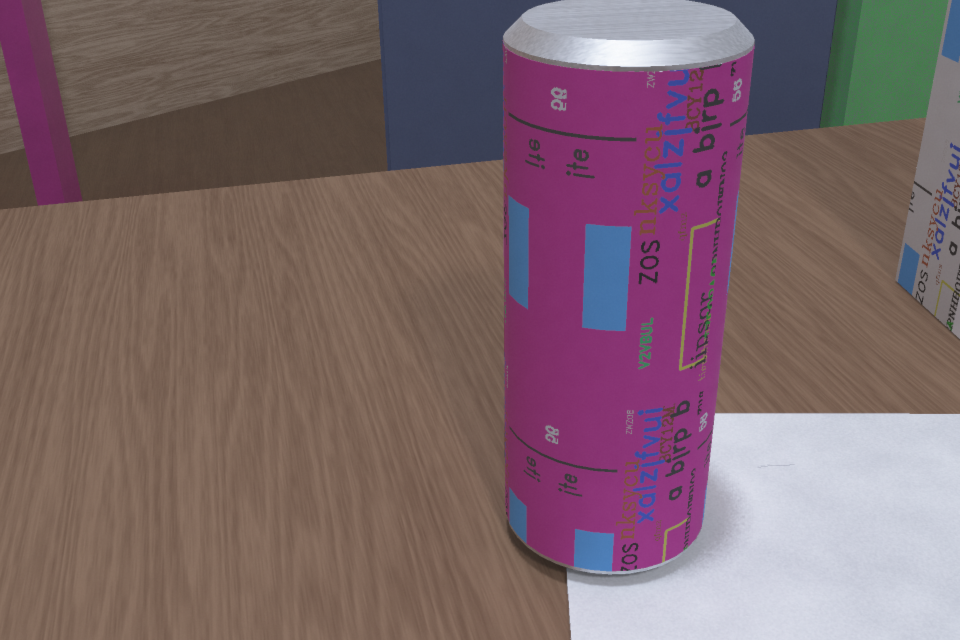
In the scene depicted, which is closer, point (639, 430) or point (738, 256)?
point (639, 430)

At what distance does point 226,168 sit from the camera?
8.354 ft

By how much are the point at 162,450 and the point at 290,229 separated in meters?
0.17

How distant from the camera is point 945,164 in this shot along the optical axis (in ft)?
1.22

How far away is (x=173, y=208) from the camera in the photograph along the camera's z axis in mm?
495

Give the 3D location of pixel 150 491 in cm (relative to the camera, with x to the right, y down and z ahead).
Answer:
(-9.5, 5.0, 29.8)

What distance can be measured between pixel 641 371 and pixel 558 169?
1.95 inches

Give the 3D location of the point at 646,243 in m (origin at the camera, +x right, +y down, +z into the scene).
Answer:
(0.035, -0.016, 0.214)

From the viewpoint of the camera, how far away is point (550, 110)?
0.682 ft

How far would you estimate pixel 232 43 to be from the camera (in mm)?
3072

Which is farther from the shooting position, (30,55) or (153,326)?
(30,55)

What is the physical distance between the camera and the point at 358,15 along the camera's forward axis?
11.109ft

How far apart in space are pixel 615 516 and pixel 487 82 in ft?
4.54

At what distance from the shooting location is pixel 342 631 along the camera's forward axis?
248mm

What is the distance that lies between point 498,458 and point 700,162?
0.13 metres

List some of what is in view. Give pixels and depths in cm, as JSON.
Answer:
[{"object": "can", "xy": [617, 271], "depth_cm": 21.8}]

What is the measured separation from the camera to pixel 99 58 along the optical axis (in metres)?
2.79

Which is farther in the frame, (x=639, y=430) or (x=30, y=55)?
(x=30, y=55)
